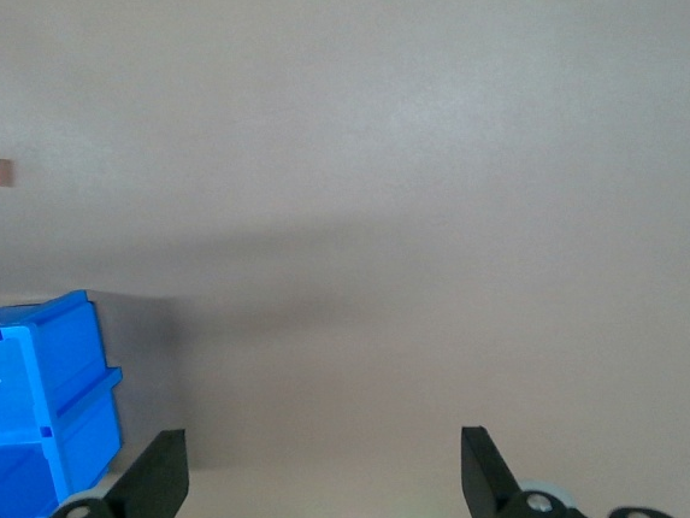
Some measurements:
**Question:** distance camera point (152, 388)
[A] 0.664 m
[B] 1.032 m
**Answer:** [A] 0.664 m

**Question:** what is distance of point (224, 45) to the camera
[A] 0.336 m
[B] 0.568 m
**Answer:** [B] 0.568 m

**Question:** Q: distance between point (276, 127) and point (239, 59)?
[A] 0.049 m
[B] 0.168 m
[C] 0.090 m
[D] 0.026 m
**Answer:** [C] 0.090 m

